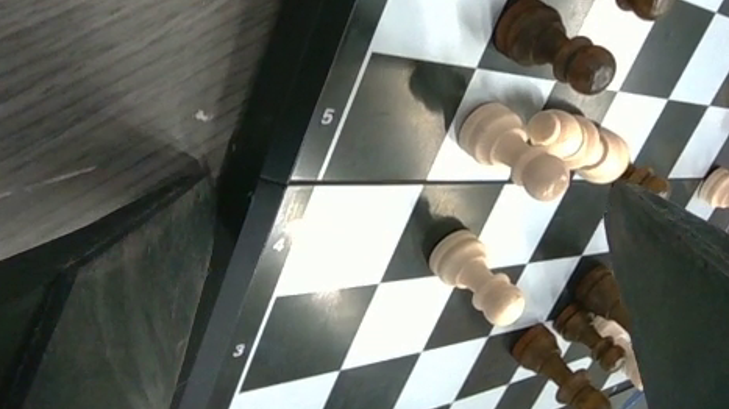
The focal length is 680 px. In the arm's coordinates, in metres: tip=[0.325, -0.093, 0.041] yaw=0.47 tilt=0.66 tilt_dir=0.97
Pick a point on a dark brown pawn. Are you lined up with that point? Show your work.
Dark brown pawn: at (533, 42)
Going straight down, the gripper lands at: (373, 160)
Error right in the image ≈ 0.041 m
Error up in the image ≈ 0.023 m
Image right, in the arm's axes = (cos(yaw), sin(yaw)) = (cos(0.47), sin(0.47)) = (0.892, 0.453)
Image up, in the arm's axes = (-sin(yaw), cos(yaw)) = (-0.453, 0.892)
Move = error right × image right + error up × image up = 0.041 × (0.892, 0.453) + 0.023 × (-0.453, 0.892) = (0.026, 0.039) m
Target = tip + move = (0.325, -0.093) + (0.026, 0.039) = (0.351, -0.054) m
Length of the move = √(0.026² + 0.039²) = 0.047 m
Lined up (within 0.02 m)? 0.047 ≥ 0.02, so no
